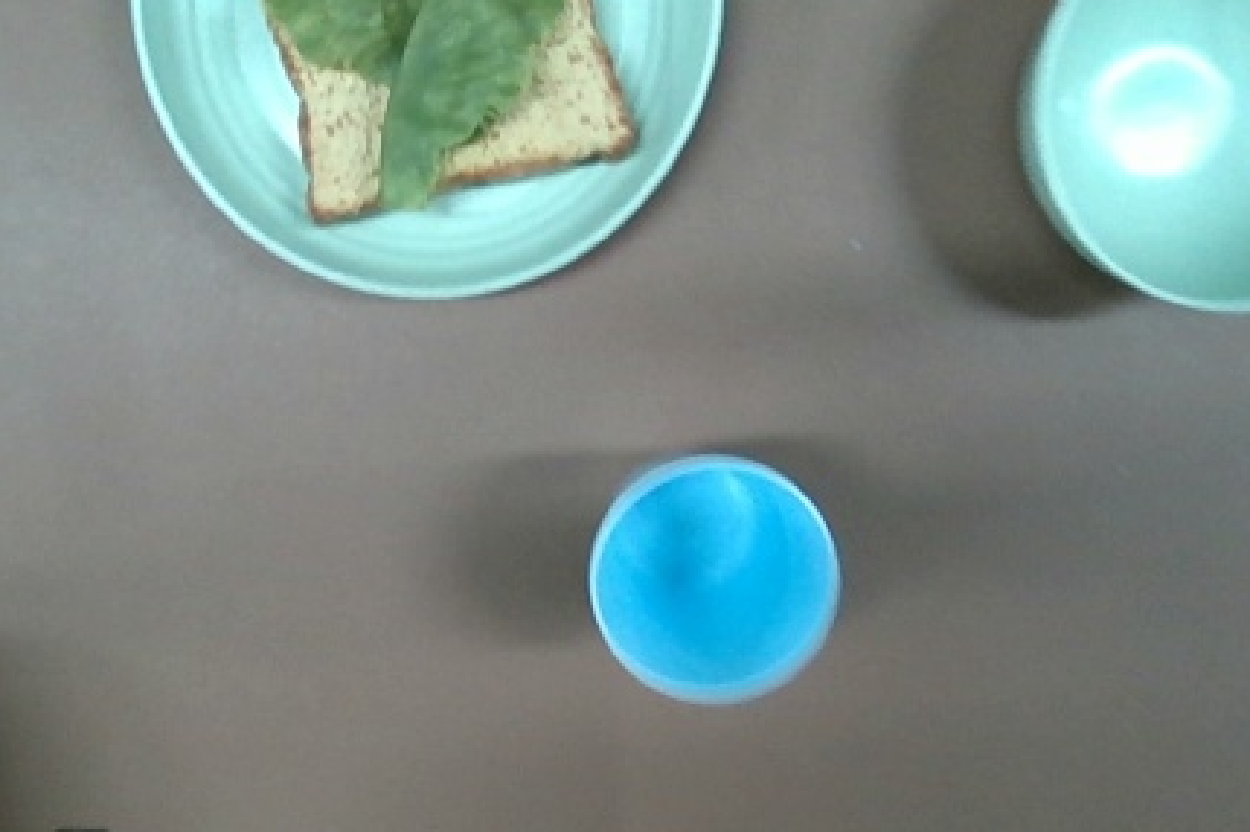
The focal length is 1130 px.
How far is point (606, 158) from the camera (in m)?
0.397
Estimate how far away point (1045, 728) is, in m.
0.447
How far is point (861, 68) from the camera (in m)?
0.403
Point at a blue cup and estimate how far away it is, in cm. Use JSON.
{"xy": [713, 580], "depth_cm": 43.3}
